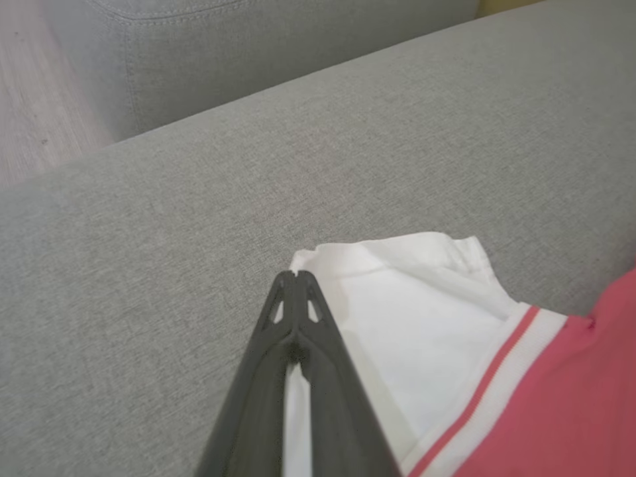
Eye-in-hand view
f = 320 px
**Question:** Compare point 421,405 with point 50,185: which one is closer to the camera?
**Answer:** point 421,405

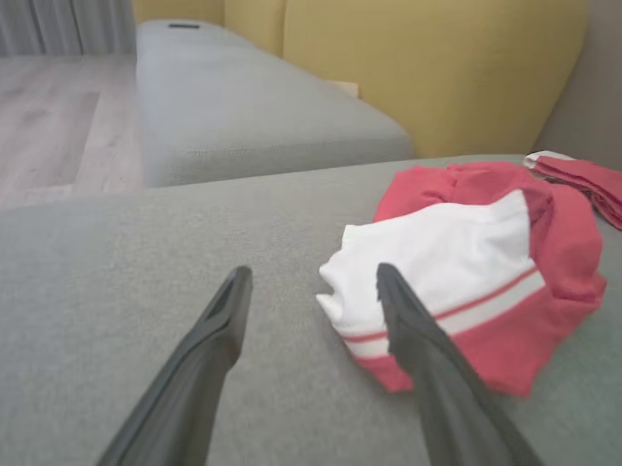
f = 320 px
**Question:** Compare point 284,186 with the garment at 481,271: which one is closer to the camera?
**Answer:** the garment at 481,271

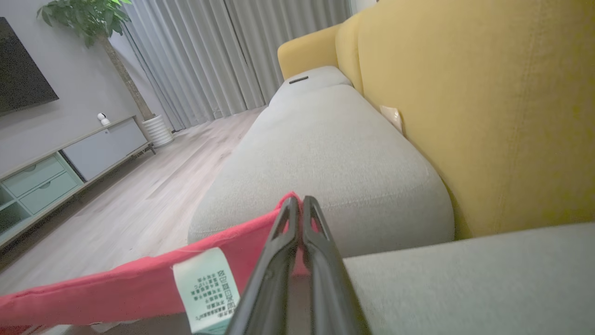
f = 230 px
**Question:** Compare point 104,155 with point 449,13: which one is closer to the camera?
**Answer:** point 449,13

